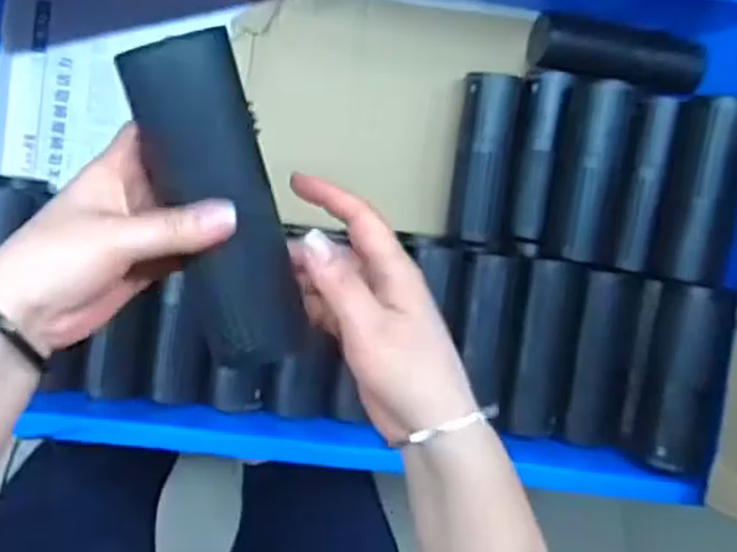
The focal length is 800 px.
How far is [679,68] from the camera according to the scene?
2.516ft

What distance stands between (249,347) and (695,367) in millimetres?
480

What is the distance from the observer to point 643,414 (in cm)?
76.3

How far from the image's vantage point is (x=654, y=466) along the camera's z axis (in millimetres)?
742

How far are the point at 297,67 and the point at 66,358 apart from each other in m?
0.356

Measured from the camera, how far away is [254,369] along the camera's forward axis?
27.41 inches

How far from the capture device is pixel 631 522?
1465 mm

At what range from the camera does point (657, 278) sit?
0.761 metres

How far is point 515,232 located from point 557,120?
0.115 m

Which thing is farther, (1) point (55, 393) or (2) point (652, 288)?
(2) point (652, 288)

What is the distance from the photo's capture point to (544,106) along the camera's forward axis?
0.767m

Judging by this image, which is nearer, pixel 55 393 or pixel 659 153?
pixel 55 393

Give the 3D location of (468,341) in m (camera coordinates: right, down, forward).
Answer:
(0.089, 0.058, 0.743)

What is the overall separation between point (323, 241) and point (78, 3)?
49.6 centimetres

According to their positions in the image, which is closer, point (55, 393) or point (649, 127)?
point (55, 393)

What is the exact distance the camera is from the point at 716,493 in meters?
0.705

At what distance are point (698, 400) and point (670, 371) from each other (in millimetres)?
33

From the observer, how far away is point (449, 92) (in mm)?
799

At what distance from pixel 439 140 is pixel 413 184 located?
0.052 metres

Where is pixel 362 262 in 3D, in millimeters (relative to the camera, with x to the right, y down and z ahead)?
(-3, -8, 413)

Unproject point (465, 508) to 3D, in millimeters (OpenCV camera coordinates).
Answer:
(45, 109, 393)
